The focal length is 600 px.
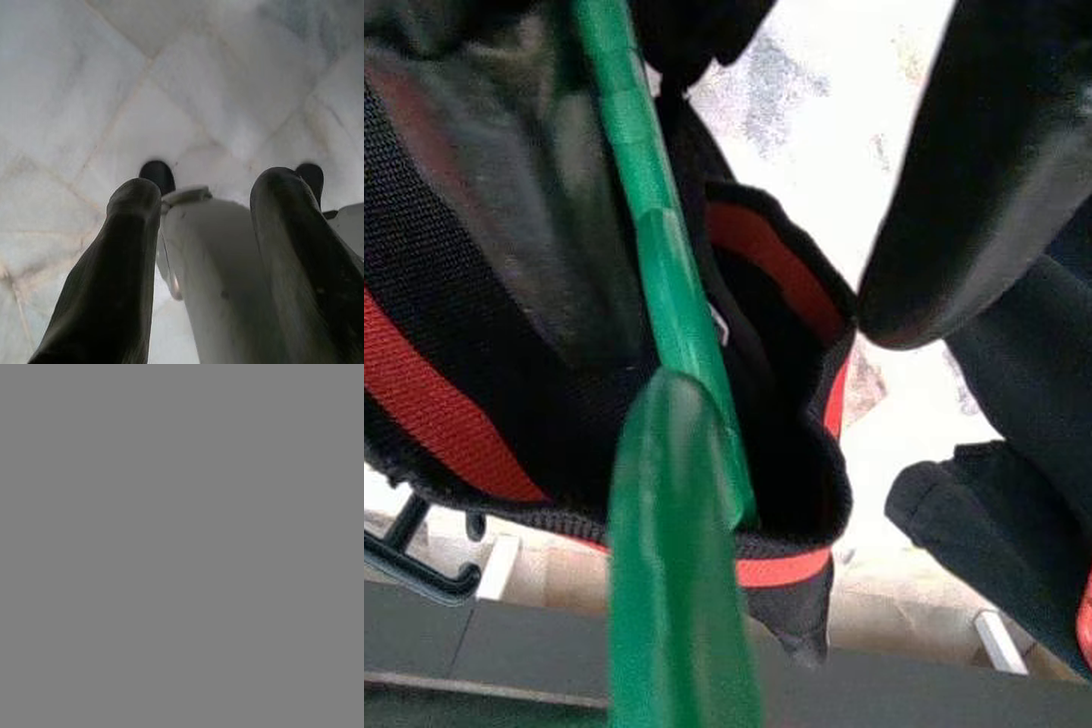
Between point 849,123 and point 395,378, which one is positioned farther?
point 849,123

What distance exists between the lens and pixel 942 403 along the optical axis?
998 mm

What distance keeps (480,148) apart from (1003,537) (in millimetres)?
363

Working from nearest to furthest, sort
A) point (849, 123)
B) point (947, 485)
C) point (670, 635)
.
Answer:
point (670, 635), point (947, 485), point (849, 123)

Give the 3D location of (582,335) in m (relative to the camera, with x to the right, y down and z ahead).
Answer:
(-0.020, -0.004, 0.084)

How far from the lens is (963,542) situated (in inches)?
14.37

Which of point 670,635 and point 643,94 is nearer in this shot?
point 670,635

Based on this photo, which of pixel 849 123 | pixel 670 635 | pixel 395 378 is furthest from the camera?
pixel 849 123

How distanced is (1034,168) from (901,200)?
19mm

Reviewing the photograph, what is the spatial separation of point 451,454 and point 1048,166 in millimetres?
94

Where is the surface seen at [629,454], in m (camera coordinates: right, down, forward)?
(-0.010, 0.009, 0.060)

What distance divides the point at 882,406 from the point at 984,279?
0.950m

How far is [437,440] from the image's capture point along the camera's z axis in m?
0.095

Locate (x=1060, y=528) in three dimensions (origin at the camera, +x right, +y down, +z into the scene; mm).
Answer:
(189, 93, 344)

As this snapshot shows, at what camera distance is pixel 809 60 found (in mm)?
757

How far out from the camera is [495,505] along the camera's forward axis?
0.091 metres

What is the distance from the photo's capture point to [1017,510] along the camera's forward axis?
35.6cm

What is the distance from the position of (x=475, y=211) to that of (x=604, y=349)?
0.030 meters

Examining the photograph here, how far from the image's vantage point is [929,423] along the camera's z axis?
101.8cm

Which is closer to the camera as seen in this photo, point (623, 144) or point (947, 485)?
point (623, 144)

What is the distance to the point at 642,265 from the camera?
0.250 feet

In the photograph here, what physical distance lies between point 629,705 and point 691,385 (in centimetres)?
3.3

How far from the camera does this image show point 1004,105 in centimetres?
6.1
